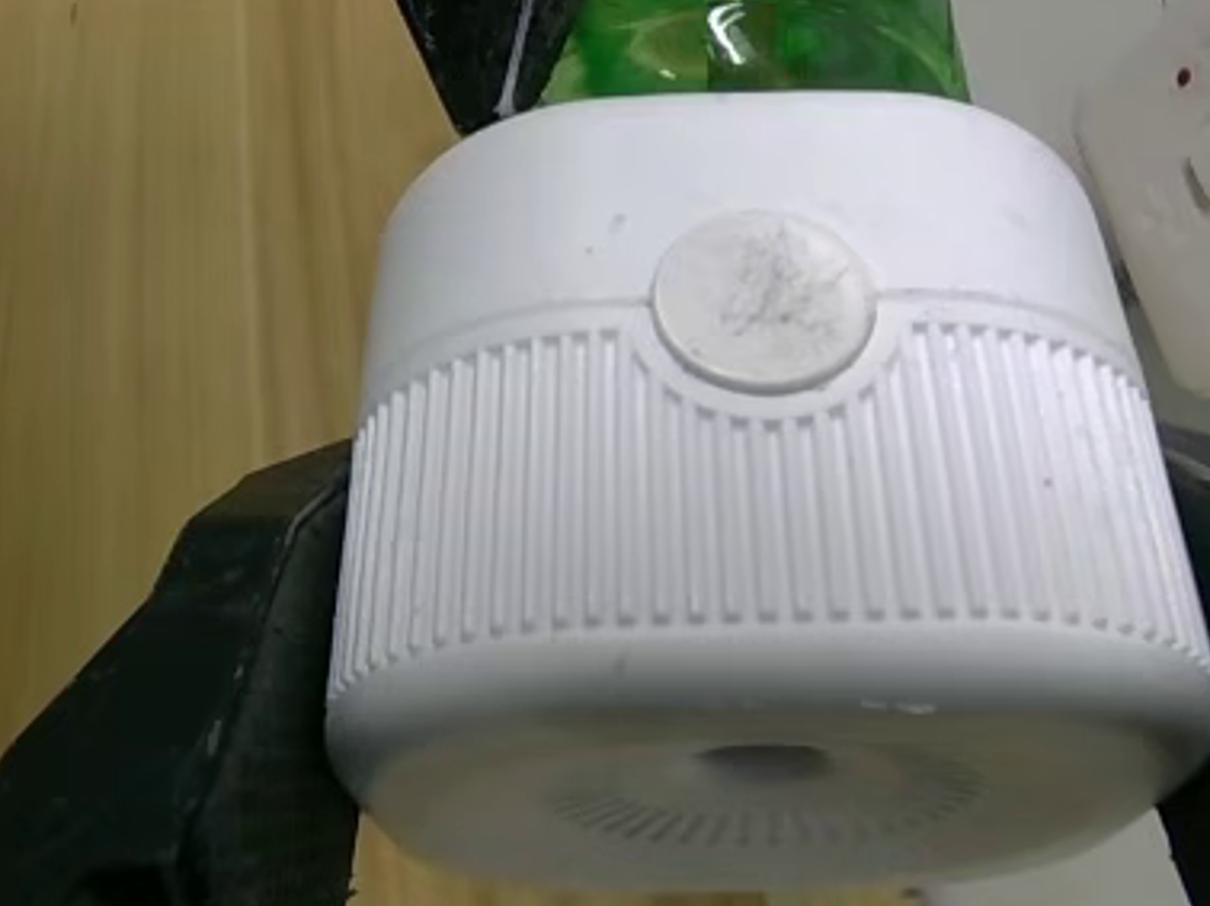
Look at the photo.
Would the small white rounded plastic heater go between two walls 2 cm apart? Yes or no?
no
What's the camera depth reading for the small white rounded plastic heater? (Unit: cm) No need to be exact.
6
